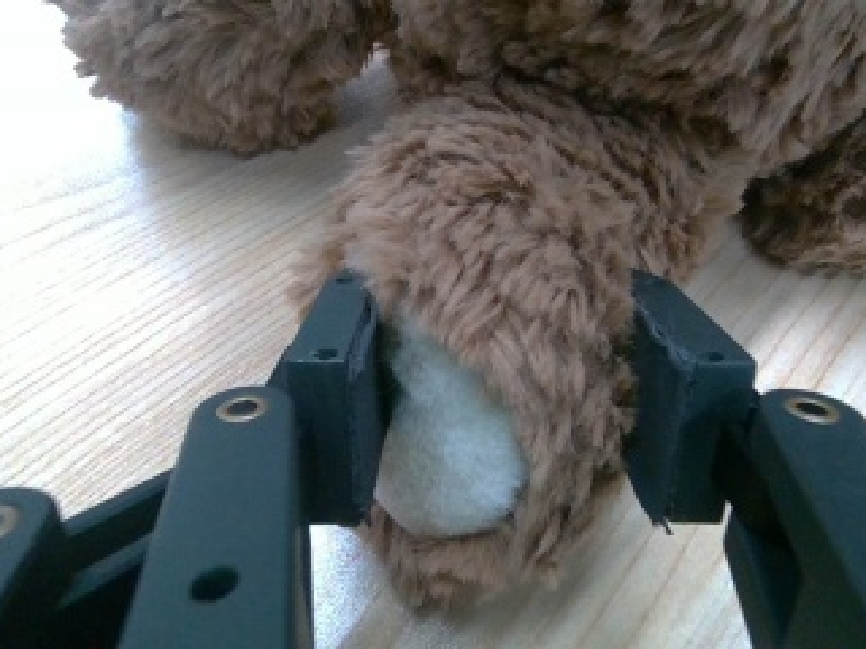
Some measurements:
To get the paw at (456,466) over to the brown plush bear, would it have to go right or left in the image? right
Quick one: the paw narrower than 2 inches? yes
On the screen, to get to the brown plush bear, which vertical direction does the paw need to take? up
